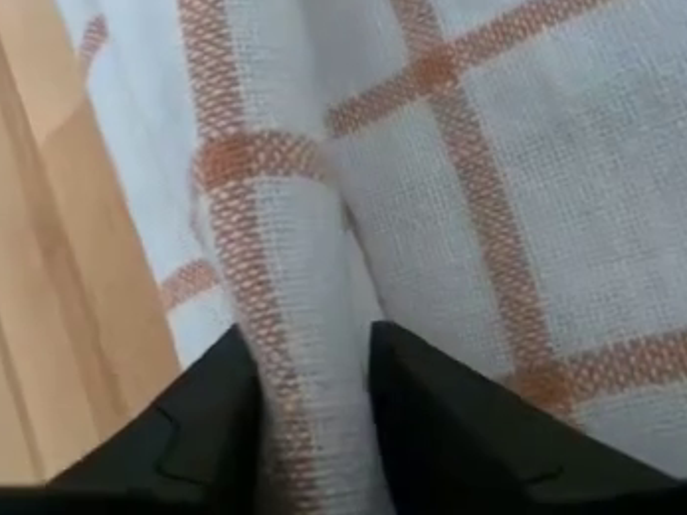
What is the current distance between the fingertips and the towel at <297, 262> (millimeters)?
approx. 24 mm

